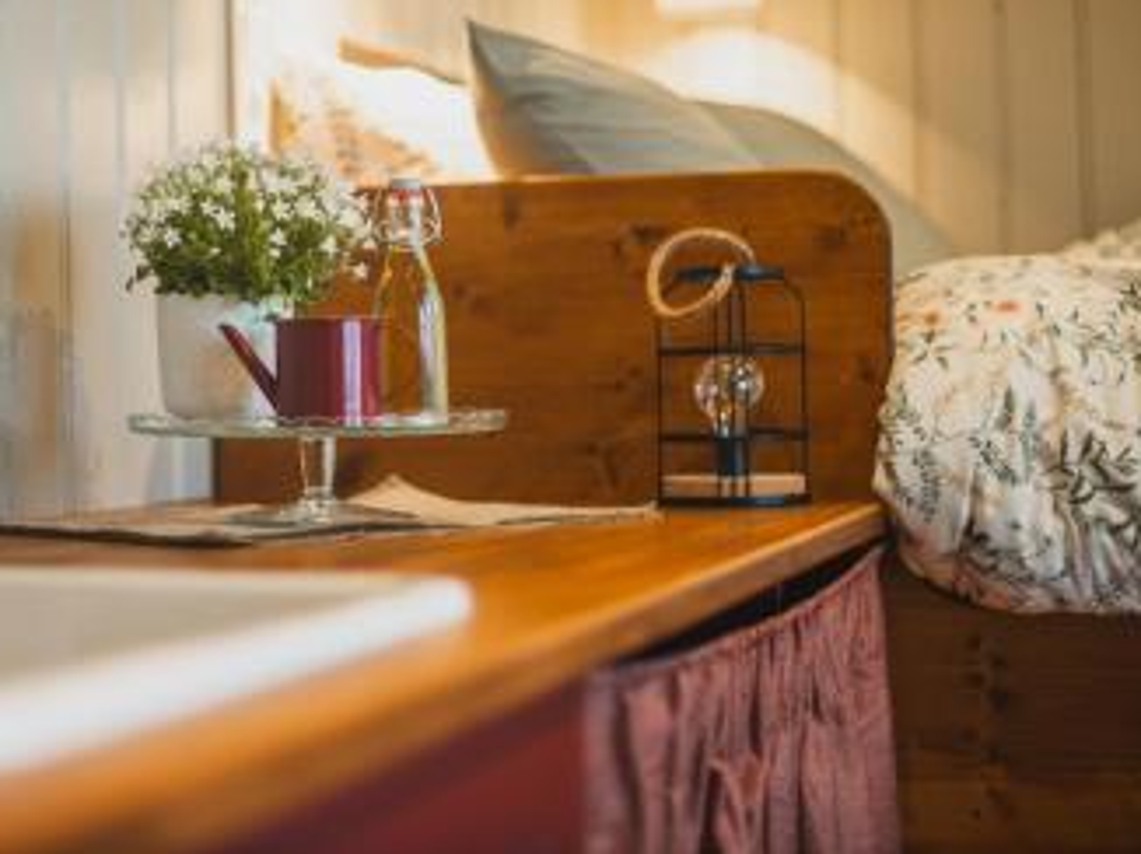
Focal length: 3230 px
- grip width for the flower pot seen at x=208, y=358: 8 centimetres.
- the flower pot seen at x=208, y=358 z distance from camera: 221 centimetres.
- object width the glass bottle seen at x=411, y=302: 4 centimetres.
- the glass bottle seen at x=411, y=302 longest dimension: 17 centimetres.
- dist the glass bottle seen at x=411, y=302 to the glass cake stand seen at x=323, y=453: 26 centimetres.
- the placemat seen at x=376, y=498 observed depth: 223 centimetres.
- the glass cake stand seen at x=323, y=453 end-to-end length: 24 centimetres.
